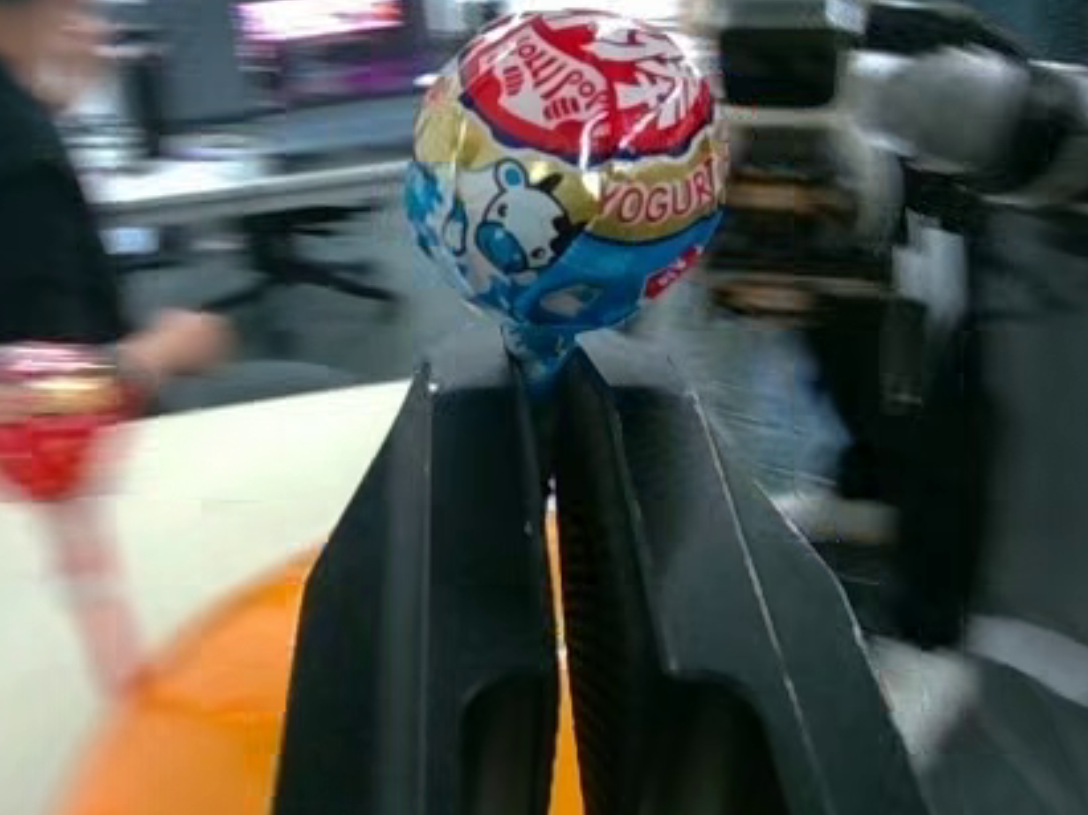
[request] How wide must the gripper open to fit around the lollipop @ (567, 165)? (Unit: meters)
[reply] 0.026 m.
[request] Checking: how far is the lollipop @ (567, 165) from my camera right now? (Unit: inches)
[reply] 3.0 in.
